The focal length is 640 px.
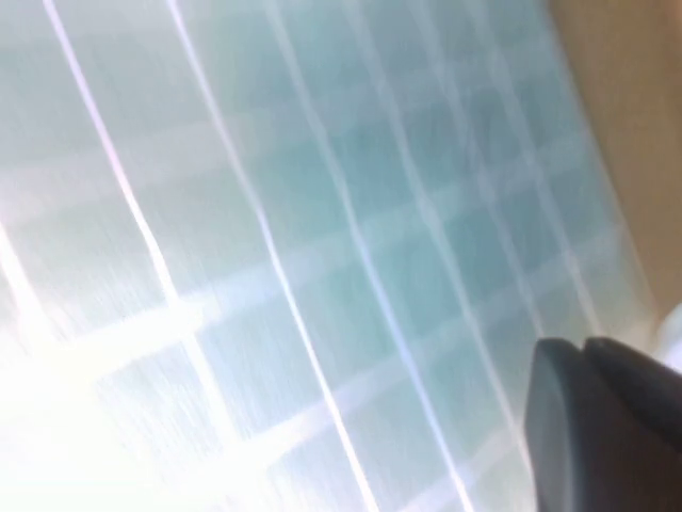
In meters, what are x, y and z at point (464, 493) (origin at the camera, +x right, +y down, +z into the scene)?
(0.058, 0.103, 0.288)

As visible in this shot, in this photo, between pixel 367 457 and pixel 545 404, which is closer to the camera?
pixel 545 404

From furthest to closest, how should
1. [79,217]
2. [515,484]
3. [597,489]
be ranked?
[515,484] → [79,217] → [597,489]

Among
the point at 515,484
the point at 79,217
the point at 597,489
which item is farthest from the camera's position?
the point at 515,484

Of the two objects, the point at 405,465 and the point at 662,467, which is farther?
the point at 405,465

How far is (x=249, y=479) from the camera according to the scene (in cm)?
23.5

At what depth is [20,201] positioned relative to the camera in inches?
8.12

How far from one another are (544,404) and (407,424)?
176mm

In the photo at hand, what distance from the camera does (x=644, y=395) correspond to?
0.09 metres

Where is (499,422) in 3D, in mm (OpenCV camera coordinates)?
(80, 77, 310)

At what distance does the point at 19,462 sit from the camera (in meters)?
0.19

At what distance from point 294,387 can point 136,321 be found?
68 mm

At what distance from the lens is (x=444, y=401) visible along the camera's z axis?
0.961ft

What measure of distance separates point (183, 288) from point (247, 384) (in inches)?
1.72

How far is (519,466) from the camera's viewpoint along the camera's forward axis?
30.6cm

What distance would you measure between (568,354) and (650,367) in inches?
0.48

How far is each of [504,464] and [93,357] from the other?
0.644 ft

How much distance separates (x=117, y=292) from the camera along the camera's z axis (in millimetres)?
217

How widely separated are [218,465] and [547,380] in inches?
6.03

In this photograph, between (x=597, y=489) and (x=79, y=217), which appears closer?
(x=597, y=489)

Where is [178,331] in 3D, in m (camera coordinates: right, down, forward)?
(-0.054, 0.024, 0.227)

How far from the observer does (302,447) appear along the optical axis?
0.25 m

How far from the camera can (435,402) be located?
0.29 m
